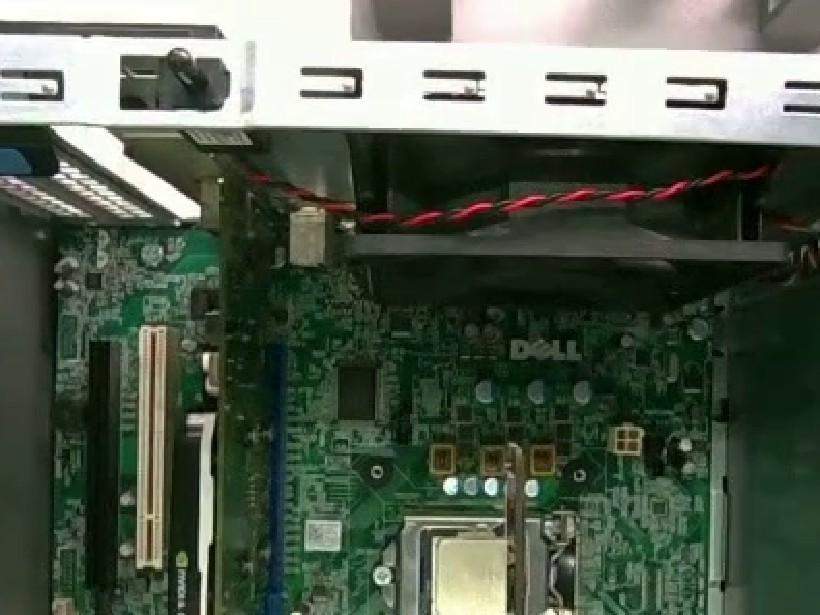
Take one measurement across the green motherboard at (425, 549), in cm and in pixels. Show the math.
True size: about 24.3 cm
Opposite edges: (53, 533), (705, 561)
Size in the image = sqrt((705 - 53)^2 + (561 - 533)^2) = 653 px
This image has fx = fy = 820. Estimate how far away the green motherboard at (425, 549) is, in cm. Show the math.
Depth = focal length * true size / size in the image = 820 * 24.3 / 653 = 30.5 cm
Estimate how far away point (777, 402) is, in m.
0.269
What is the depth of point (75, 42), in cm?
14.6
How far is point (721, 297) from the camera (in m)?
0.312
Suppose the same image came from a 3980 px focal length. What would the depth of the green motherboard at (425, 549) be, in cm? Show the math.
Depth = focal length * true size / size in the image = 3980 * 24.3 / 653 = 148.1 cm
